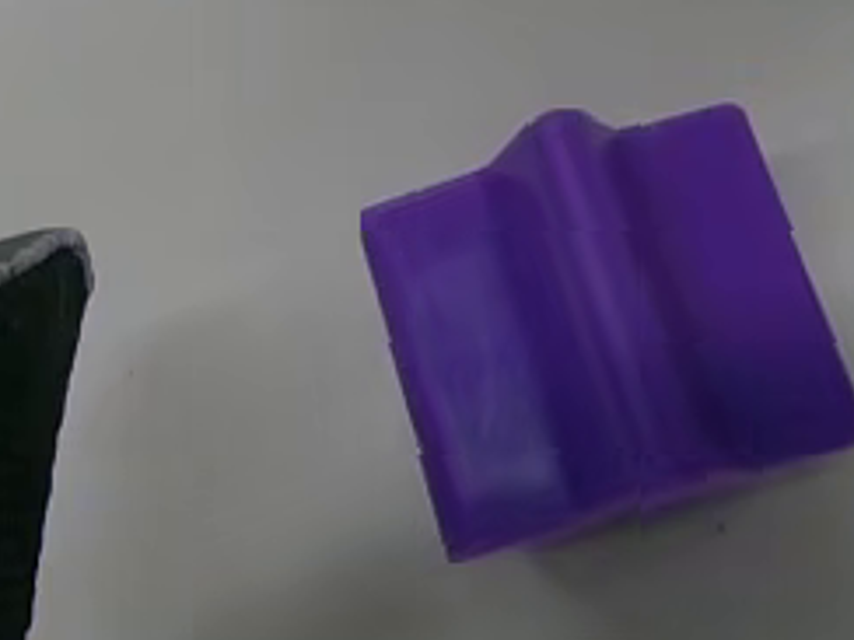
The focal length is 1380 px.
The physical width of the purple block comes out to 3.0 cm.
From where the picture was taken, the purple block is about 9.4 cm away.
